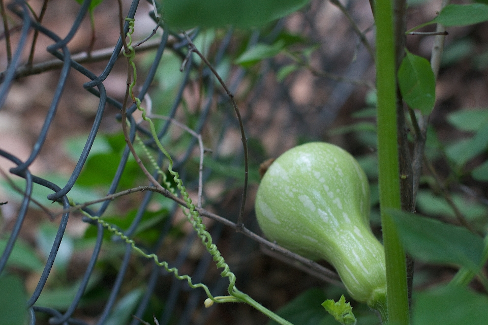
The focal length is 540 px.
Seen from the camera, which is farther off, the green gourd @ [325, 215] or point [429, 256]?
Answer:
the green gourd @ [325, 215]
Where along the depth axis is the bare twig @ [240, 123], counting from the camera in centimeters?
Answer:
29.1 cm
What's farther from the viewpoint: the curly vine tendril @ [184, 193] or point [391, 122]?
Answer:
the curly vine tendril @ [184, 193]
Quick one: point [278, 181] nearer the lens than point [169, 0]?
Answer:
no
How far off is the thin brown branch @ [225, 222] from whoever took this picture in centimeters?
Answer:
30.5 cm
